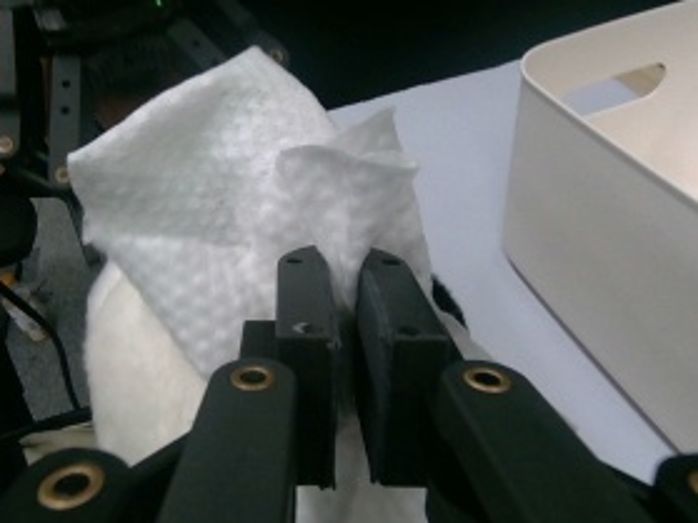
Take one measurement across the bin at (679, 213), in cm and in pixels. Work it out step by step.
Physical span ~ 25.1 cm
Edges: (657, 8), (657, 434)
Span in pixels = 434 - 8 = 426 px
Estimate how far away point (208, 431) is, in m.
0.059
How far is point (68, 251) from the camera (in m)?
1.541
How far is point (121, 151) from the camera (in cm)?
12.2
